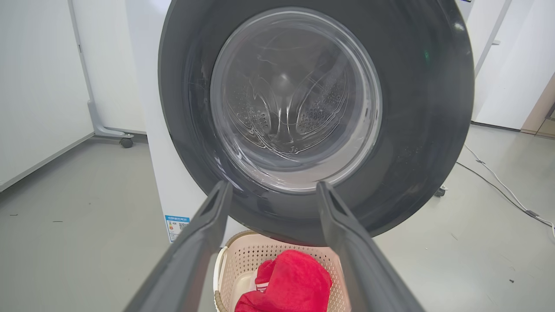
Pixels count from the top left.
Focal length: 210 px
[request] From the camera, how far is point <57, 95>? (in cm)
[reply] 74.8 cm
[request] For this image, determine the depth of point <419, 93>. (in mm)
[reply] 251 mm
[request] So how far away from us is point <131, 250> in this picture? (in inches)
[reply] 20.5 in
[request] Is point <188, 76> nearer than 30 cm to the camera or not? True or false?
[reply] false
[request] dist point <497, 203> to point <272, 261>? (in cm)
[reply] 105.5 cm
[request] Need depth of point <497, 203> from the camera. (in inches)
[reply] 35.2 in
